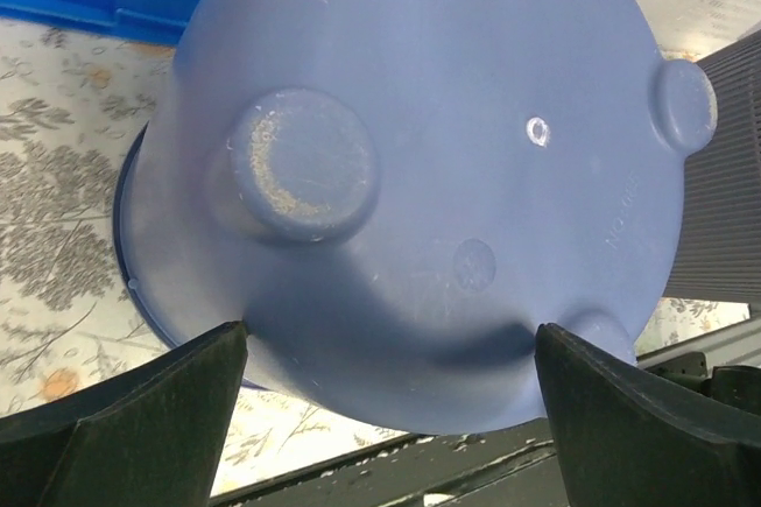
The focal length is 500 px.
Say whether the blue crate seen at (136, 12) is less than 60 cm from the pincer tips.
yes
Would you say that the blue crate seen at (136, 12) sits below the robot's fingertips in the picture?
no
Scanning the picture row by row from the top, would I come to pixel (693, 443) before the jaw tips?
no
